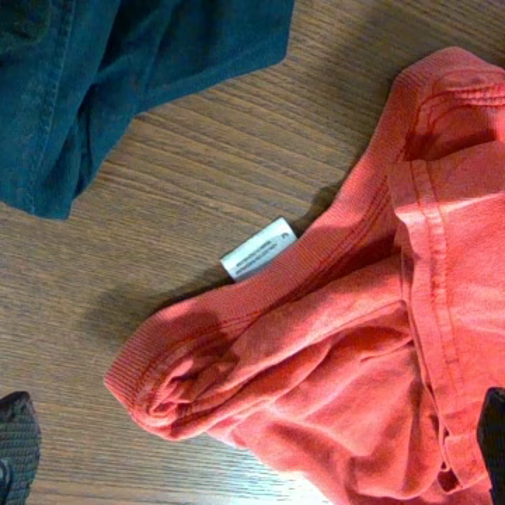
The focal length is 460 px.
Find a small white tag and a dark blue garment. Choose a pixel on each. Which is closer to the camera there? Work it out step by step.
Small white tag: pixel (258, 250), depth ~ 19.9 cm
Dark blue garment: pixel (115, 56), depth ~ 14.4 cm
Compare the depths: 14.4 < 19.9
Answer: dark blue garment
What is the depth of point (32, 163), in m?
0.14
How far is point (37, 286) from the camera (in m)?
0.19
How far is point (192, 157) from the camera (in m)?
0.18
